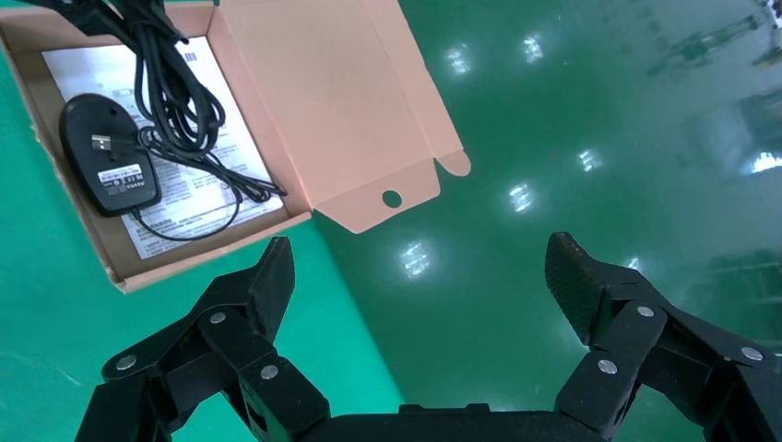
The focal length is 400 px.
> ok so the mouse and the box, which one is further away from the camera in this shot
Between the box and the mouse, the one that lies farther from the camera is the box.
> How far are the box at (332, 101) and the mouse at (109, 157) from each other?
A string stretched from the box to the mouse would measure 21.9 centimeters.
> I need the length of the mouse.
From one end to the other, the mouse is roughly 11.2 centimeters.
